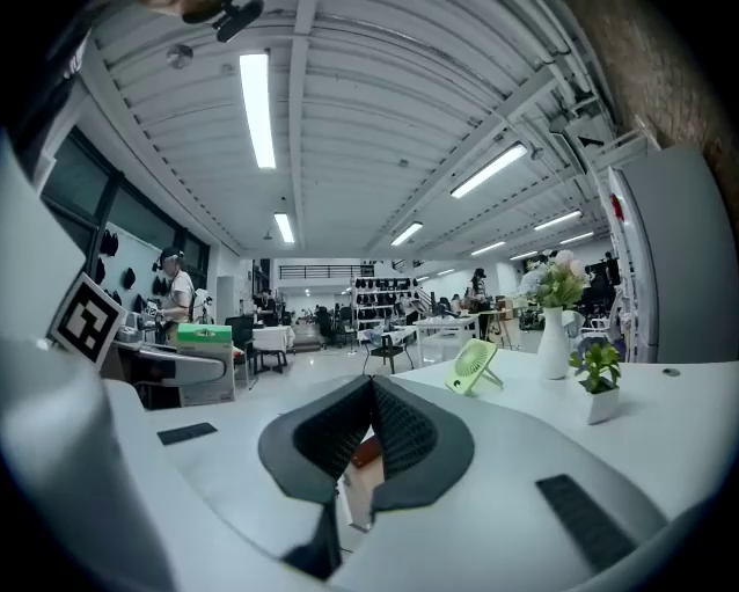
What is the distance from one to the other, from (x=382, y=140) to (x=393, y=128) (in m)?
0.208

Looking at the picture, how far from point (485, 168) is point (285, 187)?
9.057 ft

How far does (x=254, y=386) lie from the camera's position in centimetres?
204.4

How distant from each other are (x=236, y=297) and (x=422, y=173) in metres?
4.252

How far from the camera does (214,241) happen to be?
3.036 meters

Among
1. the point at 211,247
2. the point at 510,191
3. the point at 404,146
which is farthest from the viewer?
the point at 211,247

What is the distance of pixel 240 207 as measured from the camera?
2548 mm

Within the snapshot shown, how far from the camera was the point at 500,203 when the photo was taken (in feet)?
9.267

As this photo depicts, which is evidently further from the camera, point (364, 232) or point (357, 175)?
point (364, 232)

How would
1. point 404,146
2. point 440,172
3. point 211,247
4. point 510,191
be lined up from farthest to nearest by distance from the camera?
1. point 211,247
2. point 510,191
3. point 440,172
4. point 404,146

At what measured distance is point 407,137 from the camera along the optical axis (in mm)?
1568

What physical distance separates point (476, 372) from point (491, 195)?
3.641 meters

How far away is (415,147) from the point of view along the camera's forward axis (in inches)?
68.08

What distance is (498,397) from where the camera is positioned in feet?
1.139

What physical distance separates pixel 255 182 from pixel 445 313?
126.35 inches

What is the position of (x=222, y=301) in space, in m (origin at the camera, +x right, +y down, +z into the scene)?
(-3.097, 0.141, 3.111)

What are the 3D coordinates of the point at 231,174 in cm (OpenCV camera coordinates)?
(-190.4, -164.9, 173.8)

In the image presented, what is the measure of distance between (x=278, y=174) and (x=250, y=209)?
1.144 m

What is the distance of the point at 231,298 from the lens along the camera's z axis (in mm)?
3160

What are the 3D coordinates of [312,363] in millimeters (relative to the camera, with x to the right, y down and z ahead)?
(-1098, 1292, 3188)

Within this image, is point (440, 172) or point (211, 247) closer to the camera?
point (440, 172)

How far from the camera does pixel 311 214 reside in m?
3.186

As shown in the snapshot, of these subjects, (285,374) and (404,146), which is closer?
(404,146)
